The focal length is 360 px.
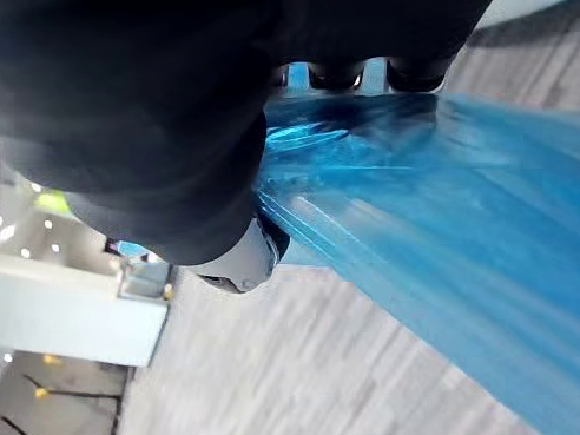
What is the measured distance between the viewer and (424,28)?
72 millimetres

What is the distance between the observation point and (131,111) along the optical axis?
0.04 meters

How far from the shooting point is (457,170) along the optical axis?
0.294 ft

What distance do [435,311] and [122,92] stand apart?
75 millimetres

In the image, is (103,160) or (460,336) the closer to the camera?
(103,160)

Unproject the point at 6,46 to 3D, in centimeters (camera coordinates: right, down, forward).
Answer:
(-3.0, -1.8, 3.7)

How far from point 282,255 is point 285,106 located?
0.192 feet

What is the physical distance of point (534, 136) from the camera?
0.09 meters

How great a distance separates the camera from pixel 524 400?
7.4 centimetres

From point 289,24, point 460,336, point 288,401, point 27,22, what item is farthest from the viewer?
point 288,401

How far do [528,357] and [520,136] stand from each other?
51 mm

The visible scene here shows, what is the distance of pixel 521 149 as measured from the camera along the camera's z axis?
86 millimetres

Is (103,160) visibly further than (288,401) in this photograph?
No

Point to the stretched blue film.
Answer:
(468,213)

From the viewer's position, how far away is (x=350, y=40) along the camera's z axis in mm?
70

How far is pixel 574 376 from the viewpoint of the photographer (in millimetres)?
67

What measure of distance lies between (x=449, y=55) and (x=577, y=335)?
0.210ft

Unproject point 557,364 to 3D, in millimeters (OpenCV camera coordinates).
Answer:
(50, 28, 68)
